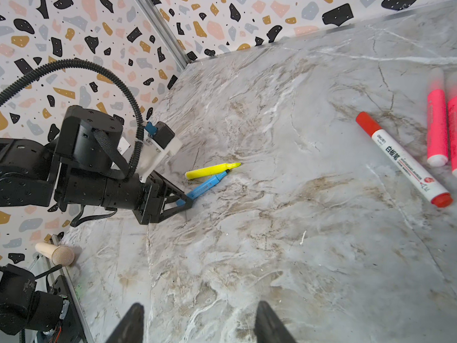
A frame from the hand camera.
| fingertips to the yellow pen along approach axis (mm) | 328 |
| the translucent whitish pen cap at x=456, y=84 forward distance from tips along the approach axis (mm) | 224 |
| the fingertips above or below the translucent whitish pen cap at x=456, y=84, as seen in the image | below |
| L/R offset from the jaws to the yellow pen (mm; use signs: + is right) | 33 |
